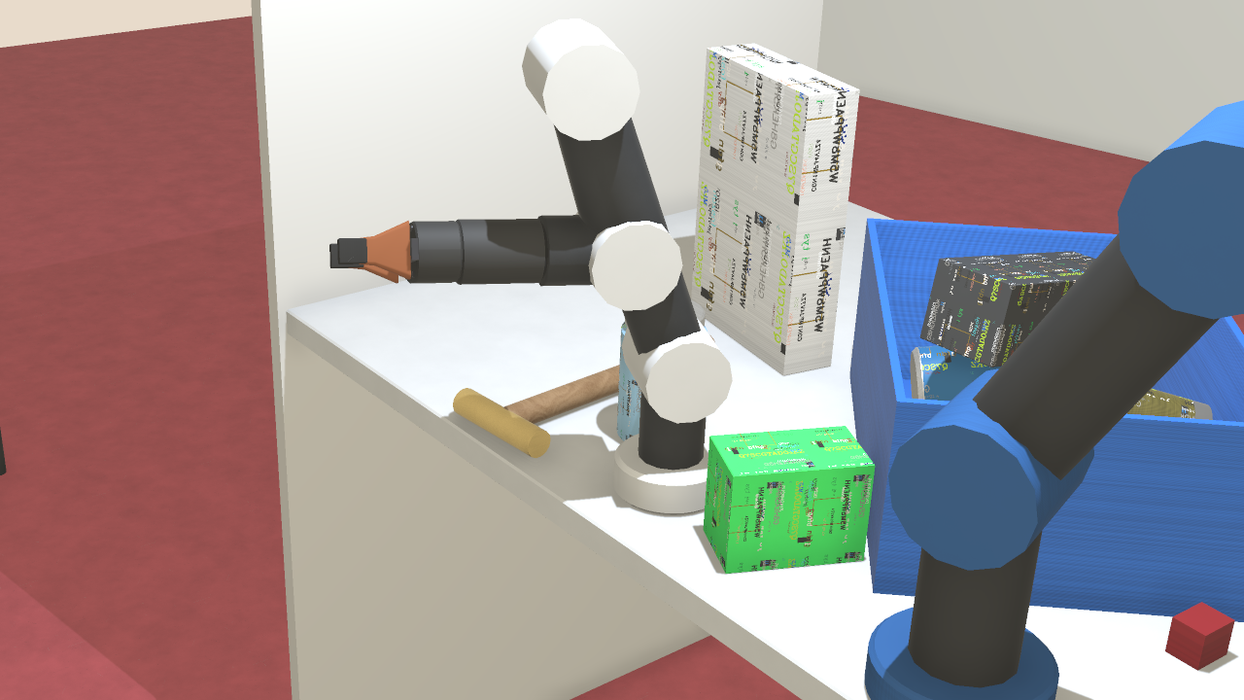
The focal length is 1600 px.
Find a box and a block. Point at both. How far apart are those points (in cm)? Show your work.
Box: at (773, 203), depth: about 158.2 cm
Block: at (1199, 636), depth: about 118.0 cm
Gap across the image: about 45.1 cm
Depth gap = 158.2 - 118.0 = 40.2 cm
Distance = sqrt(gap across the image^2 + depth gap^2) = sqrt(45.1^2 + 40.2^2) = 60.4 cm
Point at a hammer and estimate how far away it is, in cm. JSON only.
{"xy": [534, 409], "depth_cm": 148.7}
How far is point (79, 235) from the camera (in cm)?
377.8
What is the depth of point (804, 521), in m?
1.278
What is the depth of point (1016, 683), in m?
1.107
